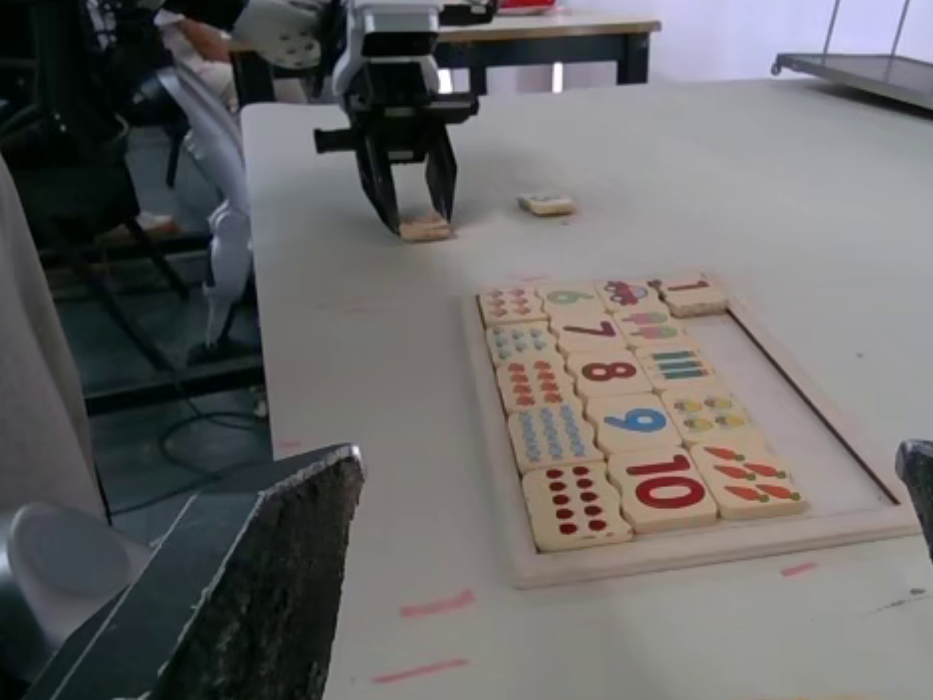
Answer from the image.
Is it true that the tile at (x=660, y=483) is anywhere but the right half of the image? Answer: No
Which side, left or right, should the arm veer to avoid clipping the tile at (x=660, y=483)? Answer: Left
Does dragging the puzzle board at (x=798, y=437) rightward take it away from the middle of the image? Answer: Yes
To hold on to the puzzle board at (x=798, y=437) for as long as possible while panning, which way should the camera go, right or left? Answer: Right
